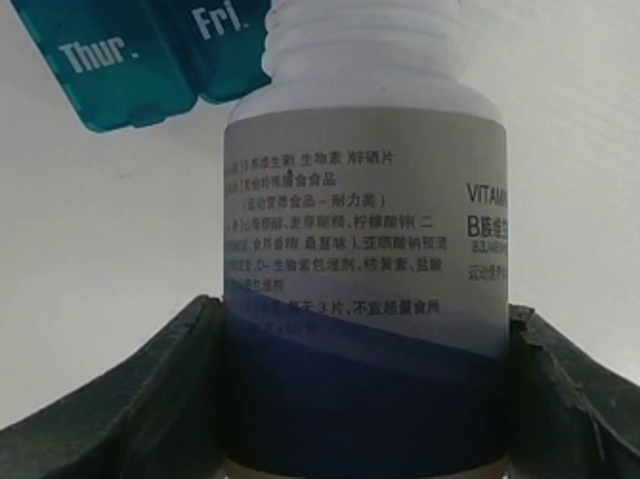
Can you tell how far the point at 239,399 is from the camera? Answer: 4.7 in
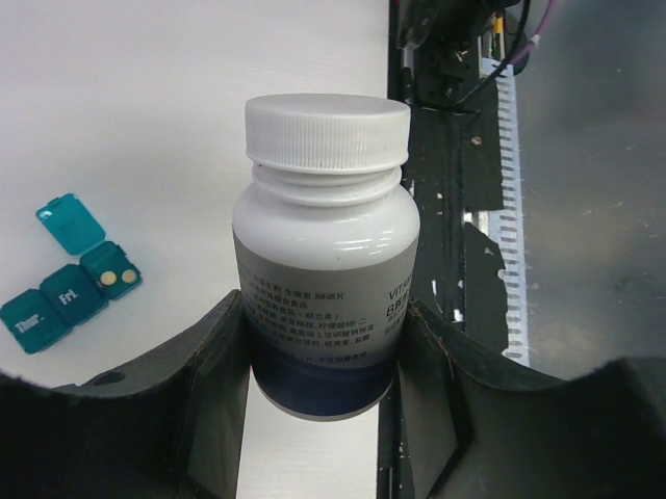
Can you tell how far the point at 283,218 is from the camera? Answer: 3.7 in
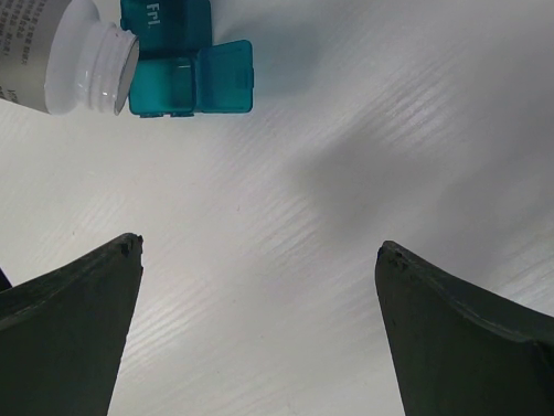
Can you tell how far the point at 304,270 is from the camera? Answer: 8.5 in
